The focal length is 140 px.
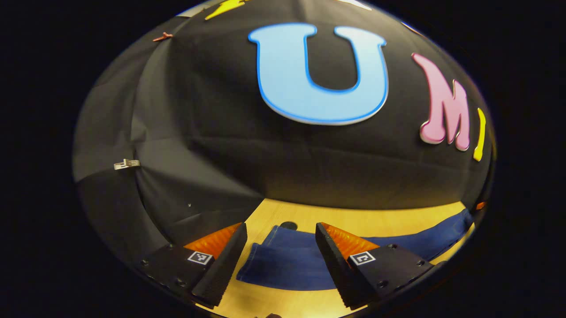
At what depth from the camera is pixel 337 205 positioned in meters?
0.457

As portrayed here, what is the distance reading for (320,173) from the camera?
1.311 feet

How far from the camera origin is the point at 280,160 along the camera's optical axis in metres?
0.406

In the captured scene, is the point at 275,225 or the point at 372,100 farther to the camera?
the point at 275,225

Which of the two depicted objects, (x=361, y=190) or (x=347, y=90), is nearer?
(x=347, y=90)

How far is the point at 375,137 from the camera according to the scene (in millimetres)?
289

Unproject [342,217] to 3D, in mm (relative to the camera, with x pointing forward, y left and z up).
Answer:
(447, -198, -223)

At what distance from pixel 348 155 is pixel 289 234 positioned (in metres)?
0.304

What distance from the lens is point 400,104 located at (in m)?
0.224

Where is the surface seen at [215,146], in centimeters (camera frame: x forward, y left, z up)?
(43.6, 23.8, 5.7)

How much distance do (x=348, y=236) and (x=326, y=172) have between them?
291 millimetres

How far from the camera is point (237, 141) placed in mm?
402

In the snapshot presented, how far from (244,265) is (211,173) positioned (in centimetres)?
40.5

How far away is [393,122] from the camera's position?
253 millimetres

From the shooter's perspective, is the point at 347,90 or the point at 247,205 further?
the point at 247,205

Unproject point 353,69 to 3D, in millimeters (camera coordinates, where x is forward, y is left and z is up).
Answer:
(217, -142, 224)

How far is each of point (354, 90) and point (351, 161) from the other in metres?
0.205

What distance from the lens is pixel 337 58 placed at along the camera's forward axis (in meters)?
0.211

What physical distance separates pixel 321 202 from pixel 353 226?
15.4cm

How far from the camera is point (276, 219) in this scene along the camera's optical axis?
0.447 meters

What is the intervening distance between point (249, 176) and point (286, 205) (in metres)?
0.188
